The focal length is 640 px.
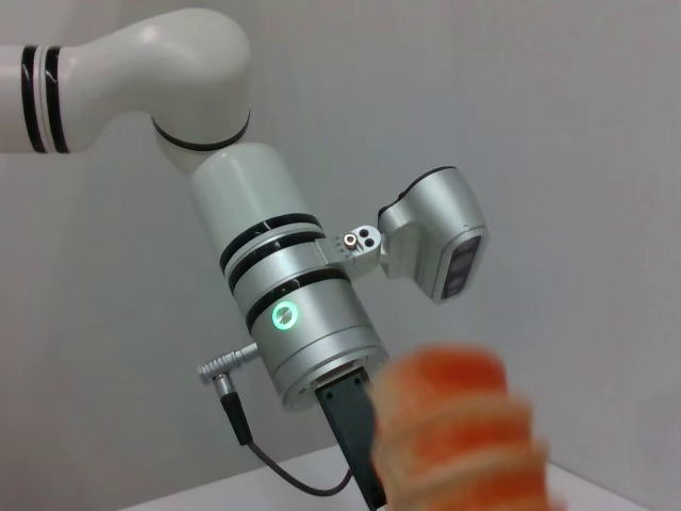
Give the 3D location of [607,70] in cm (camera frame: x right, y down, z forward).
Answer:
(21.7, -15.6, 54.4)

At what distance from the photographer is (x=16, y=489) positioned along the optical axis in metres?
1.01

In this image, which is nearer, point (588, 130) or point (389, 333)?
point (588, 130)

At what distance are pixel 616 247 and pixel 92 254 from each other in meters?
0.70

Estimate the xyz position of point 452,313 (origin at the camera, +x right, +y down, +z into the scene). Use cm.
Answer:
(13.0, 7.0, 79.6)

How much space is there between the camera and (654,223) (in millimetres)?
527

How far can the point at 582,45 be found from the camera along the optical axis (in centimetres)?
56.1

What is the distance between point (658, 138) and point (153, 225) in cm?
66.8

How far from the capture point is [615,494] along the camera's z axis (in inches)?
24.41

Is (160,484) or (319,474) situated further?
(160,484)

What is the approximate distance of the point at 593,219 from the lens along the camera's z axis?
1.904 feet

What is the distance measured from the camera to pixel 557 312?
64.3 centimetres

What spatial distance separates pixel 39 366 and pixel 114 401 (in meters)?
0.12

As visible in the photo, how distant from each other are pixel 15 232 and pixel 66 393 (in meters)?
0.26

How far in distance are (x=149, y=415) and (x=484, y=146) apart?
66.1 cm

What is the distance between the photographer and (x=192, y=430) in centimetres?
101.3

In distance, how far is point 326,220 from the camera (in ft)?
3.30

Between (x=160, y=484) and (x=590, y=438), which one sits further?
(x=160, y=484)

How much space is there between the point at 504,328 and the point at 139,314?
21.29 inches

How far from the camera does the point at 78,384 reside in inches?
38.86

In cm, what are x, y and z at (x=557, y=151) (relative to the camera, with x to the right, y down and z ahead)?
(19.5, -9.8, 60.3)
